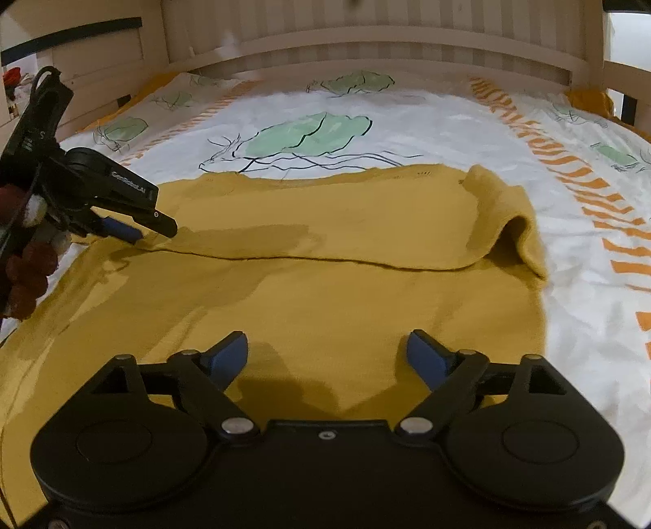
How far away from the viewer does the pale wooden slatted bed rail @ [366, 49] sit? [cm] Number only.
89.8
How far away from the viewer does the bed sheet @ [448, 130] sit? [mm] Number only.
408
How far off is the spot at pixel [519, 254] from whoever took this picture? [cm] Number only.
16.8
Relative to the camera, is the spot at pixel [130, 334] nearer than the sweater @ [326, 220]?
Yep
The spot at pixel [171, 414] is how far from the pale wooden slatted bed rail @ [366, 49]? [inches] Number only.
47.2
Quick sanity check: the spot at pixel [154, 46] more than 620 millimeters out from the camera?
Yep
